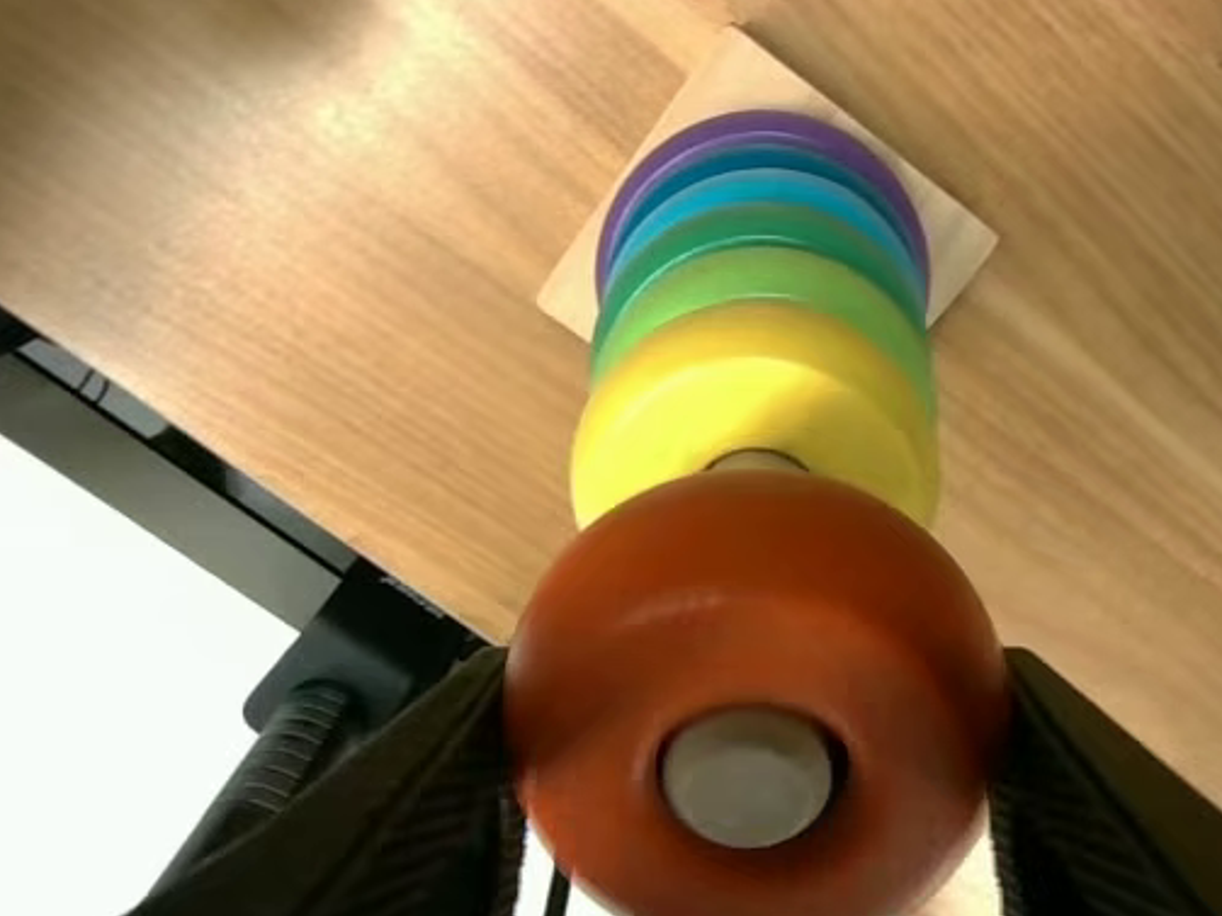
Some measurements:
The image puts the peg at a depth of 7 centimetres.
